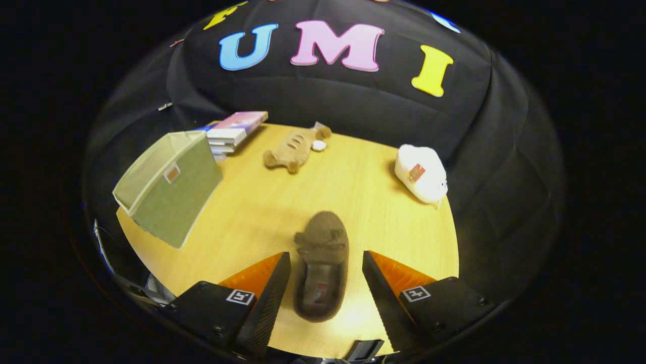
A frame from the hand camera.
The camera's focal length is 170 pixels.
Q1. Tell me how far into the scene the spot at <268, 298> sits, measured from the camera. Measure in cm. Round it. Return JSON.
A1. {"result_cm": 7}

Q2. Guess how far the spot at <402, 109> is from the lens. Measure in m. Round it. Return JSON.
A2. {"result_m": 0.59}

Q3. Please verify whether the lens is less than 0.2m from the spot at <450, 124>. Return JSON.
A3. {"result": false}

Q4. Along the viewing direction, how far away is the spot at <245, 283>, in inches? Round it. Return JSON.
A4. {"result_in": 3}

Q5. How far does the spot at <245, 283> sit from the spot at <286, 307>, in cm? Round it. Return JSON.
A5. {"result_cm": 21}

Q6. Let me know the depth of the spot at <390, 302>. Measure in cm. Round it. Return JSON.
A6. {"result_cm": 7}

